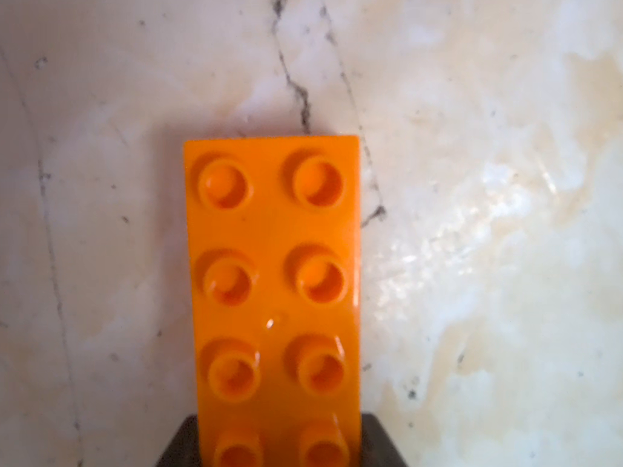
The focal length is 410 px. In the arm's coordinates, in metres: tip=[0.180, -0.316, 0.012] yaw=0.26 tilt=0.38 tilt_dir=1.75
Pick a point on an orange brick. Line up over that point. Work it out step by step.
Orange brick: pixel (274, 290)
Going straight down, the gripper lands at: (276, 439)
Error right in the image ≈ -0.001 m
Error up in the image ≈ 0.038 m
Image right, in the arm's axes = (cos(yaw), sin(yaw)) = (cos(0.26), sin(0.26)) = (0.966, 0.257)
Image up, in the arm's axes = (-sin(yaw), cos(yaw)) = (-0.257, 0.966)
Move = error right × image right + error up × image up = -0.001 × (0.966, 0.257) + 0.038 × (-0.257, 0.966) = (-0.011, 0.036) m
Goal = tip + move = (0.180, -0.316) + (-0.011, 0.036) = (0.169, -0.280) m
Distance to move = √((-0.011)² + 0.036²) = 0.038 m
Already lined up (within 0.02 m)? 0.038 ≥ 0.02, so no
